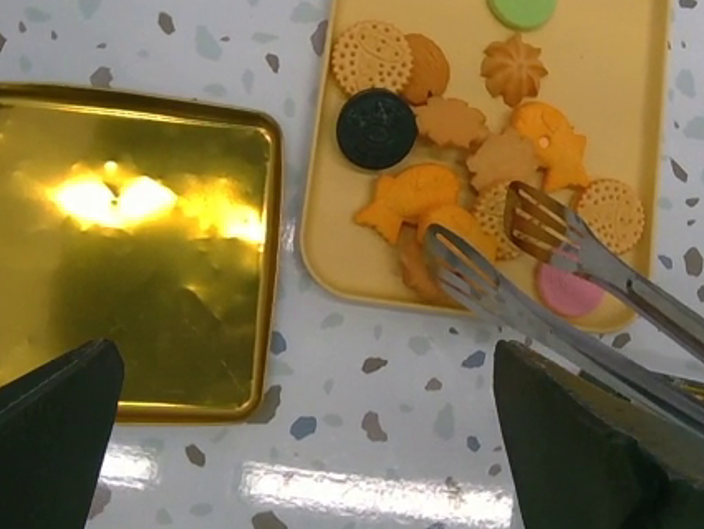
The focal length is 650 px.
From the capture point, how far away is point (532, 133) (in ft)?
1.28

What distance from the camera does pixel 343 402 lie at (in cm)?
37.5

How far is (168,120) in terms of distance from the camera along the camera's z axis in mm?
363

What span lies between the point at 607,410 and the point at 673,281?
36.3cm

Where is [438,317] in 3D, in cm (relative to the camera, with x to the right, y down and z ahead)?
(5.1, 3.1, 38.9)

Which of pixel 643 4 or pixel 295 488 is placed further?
pixel 643 4

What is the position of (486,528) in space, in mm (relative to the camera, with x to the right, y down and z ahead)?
(79, 155, 386)

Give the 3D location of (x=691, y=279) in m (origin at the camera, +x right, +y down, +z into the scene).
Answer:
(0.222, 0.010, 0.424)

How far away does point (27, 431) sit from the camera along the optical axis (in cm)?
10.2

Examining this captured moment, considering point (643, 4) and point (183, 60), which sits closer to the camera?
point (183, 60)

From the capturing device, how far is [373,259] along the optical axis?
1.248 feet

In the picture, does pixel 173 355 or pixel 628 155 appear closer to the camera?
pixel 173 355

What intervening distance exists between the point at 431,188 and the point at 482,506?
0.624 feet

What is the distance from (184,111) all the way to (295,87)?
67mm

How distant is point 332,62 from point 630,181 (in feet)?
0.68

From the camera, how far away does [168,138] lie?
36.3cm

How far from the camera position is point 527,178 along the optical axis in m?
0.39

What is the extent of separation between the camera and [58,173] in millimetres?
352

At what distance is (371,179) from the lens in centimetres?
38.3

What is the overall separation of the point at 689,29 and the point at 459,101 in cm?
18.6

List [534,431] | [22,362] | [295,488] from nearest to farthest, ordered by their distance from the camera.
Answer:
[534,431] → [22,362] → [295,488]

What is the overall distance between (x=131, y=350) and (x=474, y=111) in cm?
23.9

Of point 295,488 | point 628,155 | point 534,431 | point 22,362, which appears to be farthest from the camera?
point 628,155
